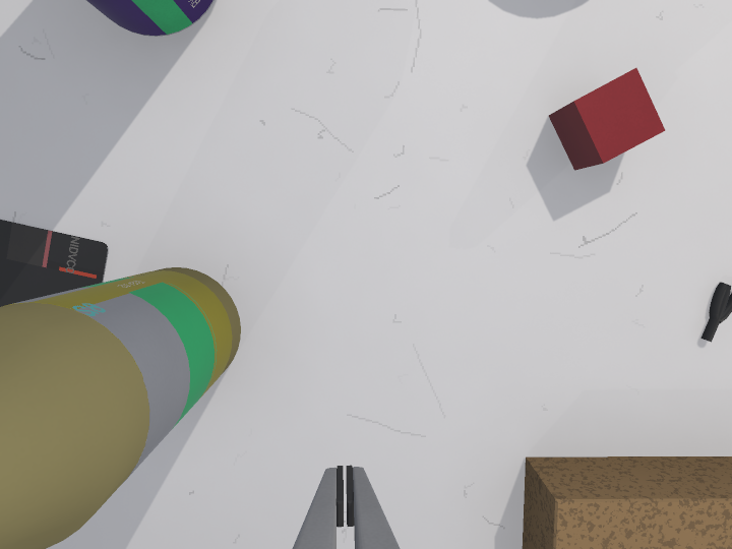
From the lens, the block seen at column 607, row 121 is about eighteen centimetres away.
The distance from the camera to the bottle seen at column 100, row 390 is ten centimetres.
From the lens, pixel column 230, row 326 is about twenty centimetres away.
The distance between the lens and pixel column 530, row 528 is twenty-one centimetres.
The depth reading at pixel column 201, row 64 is twenty centimetres.
